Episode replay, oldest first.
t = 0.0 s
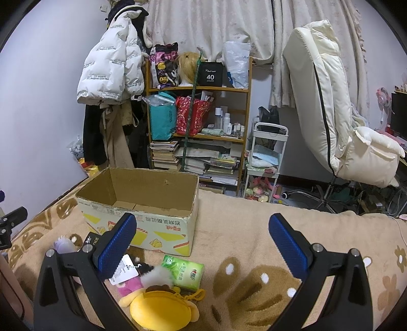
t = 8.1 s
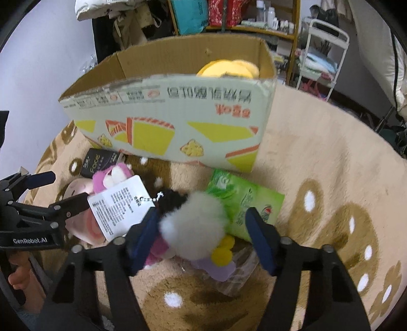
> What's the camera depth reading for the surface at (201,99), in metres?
0.099 metres
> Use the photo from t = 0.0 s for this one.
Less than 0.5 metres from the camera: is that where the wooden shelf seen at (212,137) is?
nope
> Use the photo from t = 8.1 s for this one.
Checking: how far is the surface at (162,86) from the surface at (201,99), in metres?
0.028 metres
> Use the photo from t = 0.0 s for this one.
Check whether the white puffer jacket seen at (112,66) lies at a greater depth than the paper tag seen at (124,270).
yep
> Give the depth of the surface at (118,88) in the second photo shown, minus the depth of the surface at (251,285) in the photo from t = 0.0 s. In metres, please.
-0.119 metres
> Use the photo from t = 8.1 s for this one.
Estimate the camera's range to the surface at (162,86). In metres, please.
0.094 metres
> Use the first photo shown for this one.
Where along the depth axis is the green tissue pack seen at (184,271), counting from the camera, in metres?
0.225 metres
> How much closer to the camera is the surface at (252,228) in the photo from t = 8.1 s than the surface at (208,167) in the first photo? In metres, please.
1.062 metres
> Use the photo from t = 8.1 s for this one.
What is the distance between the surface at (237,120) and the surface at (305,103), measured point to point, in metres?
0.229 metres
